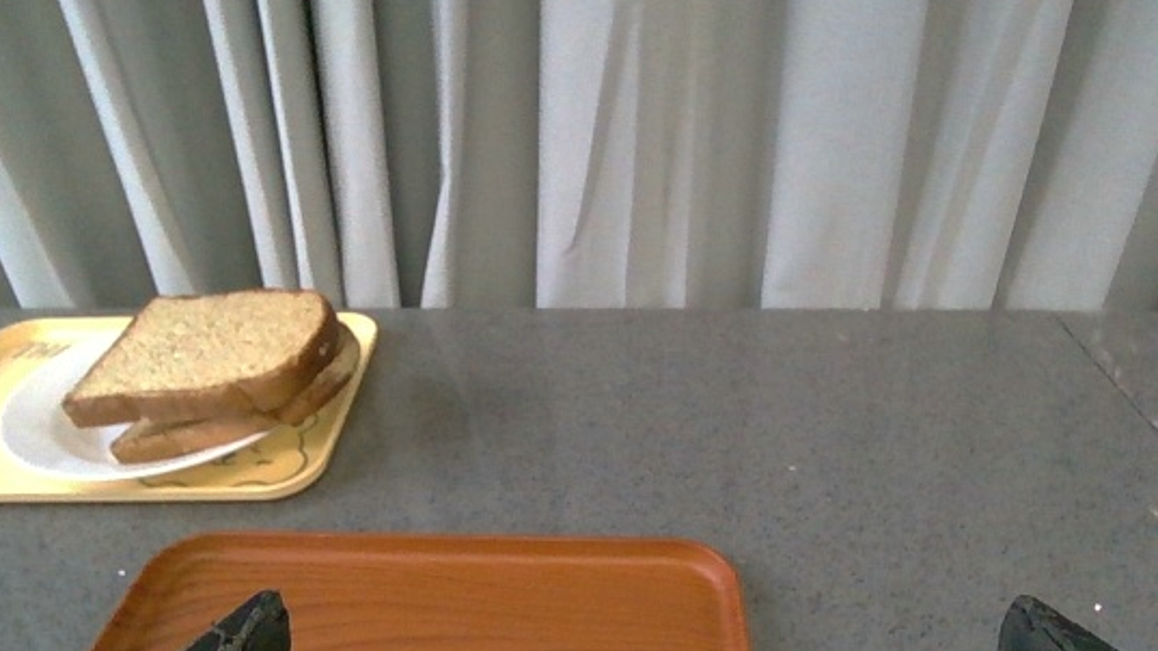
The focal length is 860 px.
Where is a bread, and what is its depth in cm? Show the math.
Position in the image: (212, 356)
Endpoints: (94, 367), (337, 346)
Span in pixels = sqrt((337 - 94)^2 + (367 - 346)^2) = 244 px
Real span: about 14.2 cm
Depth = focal length * real span / span in pixels = 860 * 14.2 / 244 = 50.0 cm
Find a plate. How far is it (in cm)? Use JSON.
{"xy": [39, 438], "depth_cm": 52.8}
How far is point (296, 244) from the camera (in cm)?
68.3
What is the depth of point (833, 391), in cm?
60.0
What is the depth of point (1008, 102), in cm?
58.0
